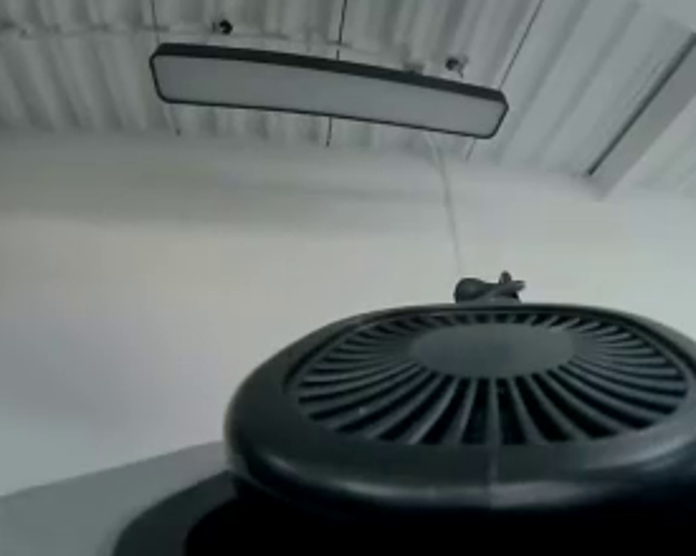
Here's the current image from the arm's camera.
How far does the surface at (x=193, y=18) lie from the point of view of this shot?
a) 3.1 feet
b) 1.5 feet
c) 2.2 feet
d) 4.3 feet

d

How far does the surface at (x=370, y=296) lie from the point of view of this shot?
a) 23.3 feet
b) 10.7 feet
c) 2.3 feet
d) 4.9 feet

d

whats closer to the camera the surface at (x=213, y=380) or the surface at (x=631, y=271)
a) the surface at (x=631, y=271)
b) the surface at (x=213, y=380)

b

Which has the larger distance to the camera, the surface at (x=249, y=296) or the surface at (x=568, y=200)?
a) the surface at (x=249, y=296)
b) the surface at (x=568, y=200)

b

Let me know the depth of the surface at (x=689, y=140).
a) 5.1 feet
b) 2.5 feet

a

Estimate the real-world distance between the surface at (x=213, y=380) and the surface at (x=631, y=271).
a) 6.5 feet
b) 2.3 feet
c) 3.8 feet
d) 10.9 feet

a

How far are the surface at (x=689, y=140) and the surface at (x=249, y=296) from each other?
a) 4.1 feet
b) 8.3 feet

b

